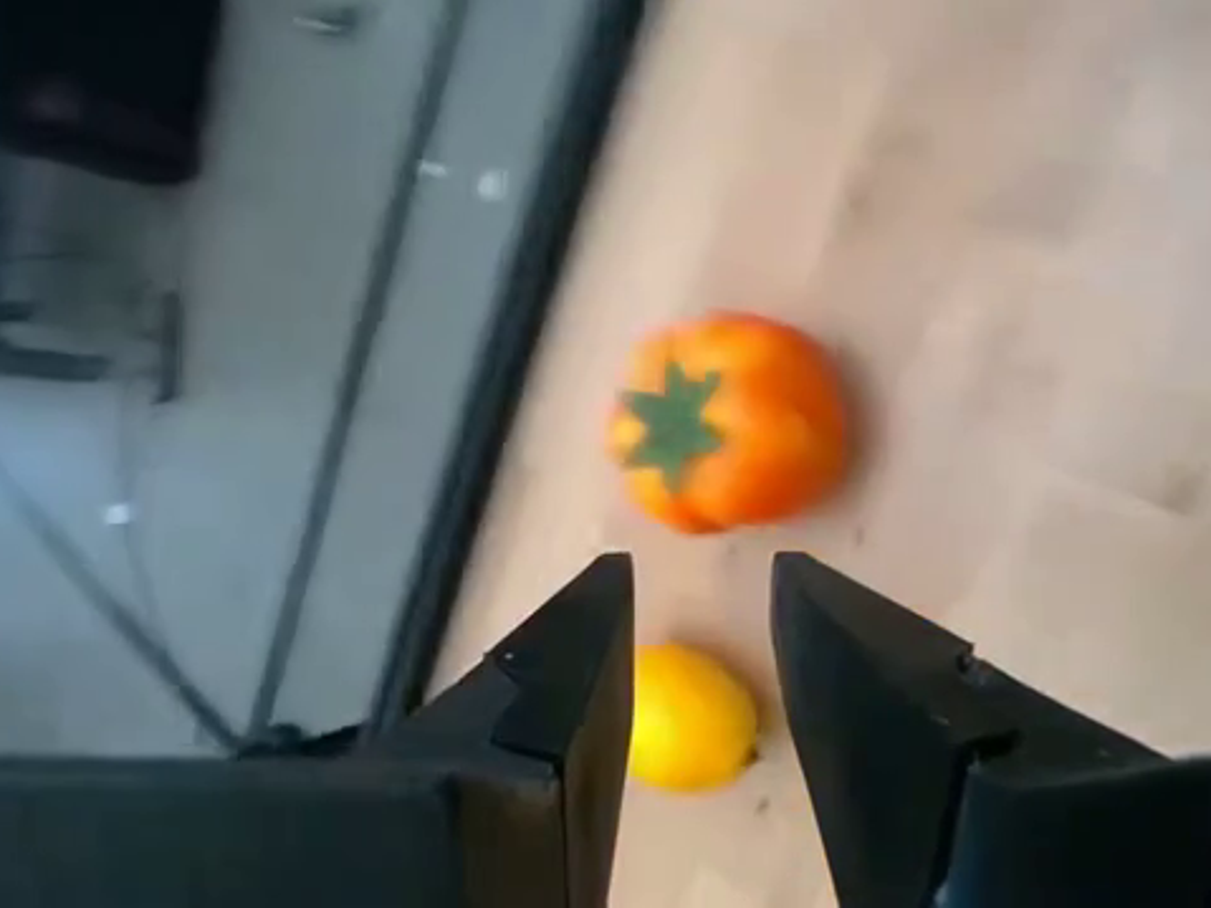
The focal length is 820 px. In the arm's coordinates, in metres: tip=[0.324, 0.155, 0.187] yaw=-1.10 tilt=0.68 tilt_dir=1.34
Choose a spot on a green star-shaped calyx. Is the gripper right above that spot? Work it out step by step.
Green star-shaped calyx: pixel (678, 426)
Where the gripper would land: (973, 551)
Error right in the picture ~ -0.078 m
Error up in the picture ~ 0.041 m
Picture right, in the arm's axes = (cos(yaw), sin(yaw)) = (cos(-1.10), sin(-1.10)) = (0.454, -0.891)
Picture up, in the arm's axes = (-sin(yaw), cos(yaw)) = (0.891, 0.454)
Move = error right * picture right + error up * picture up = -0.078 * (0.454, -0.891) + 0.041 * (0.891, 0.454) = (0.001, 0.088) m
Goal = tip + move = (0.324, 0.155) + (0.001, 0.088) = (0.325, 0.243) m
Length of the move = sqrt(0.001**2 + 0.088**2) = 0.088 m
Lined up (within 0.02 m)? 0.088 >= 0.02, so no
